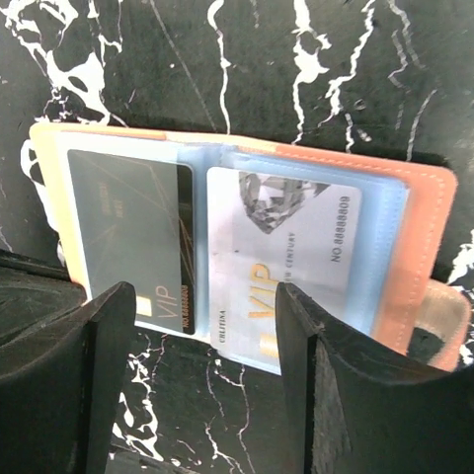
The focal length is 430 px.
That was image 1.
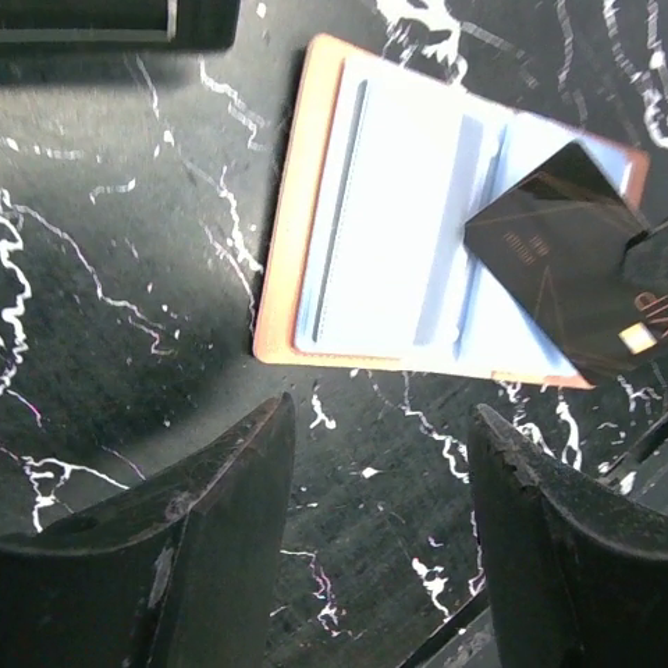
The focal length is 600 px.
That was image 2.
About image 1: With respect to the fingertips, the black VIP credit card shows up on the left side of the frame.
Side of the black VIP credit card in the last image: right.
